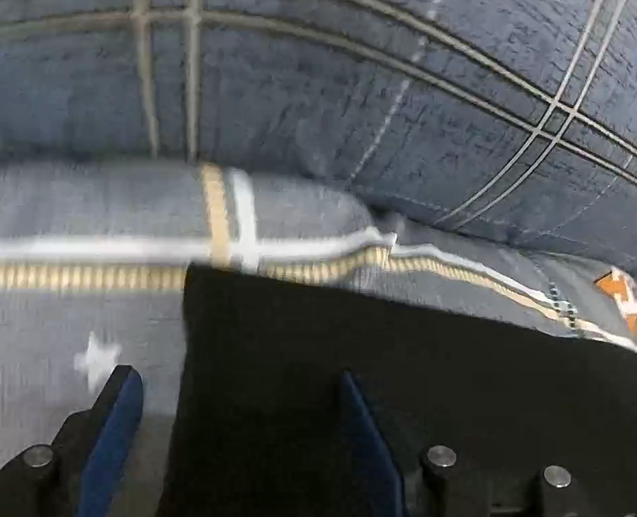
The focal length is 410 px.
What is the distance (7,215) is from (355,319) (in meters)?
0.129

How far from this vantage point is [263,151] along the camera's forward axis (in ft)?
0.466

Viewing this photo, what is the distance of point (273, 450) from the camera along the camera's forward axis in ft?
0.356

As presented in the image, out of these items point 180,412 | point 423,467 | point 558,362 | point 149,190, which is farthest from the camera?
point 558,362

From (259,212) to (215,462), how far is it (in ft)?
0.291

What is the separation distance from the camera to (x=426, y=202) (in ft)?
0.602

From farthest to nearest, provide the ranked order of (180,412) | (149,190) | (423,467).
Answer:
1. (149,190)
2. (180,412)
3. (423,467)

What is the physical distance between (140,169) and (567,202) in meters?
0.216

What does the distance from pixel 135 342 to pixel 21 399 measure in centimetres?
4.1

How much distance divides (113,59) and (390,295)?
0.132 meters

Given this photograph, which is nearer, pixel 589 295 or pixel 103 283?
pixel 103 283

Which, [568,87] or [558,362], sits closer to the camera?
[568,87]

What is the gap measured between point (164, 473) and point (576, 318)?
0.253 m

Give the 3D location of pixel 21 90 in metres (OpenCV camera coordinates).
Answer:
(-0.090, -0.055, 0.097)

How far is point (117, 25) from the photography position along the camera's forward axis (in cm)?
9.0

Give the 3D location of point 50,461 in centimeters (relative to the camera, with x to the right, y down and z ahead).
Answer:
(-5.0, 4.0, 6.1)

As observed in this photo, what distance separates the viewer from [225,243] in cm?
14.1

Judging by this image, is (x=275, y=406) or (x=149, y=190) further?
(x=149, y=190)

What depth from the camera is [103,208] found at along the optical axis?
129 mm

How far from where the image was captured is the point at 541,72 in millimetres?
132

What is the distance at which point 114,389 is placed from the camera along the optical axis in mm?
91

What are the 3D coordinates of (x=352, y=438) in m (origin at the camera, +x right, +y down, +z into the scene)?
(0.011, 0.048, 0.104)

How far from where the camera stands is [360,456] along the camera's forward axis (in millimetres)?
96
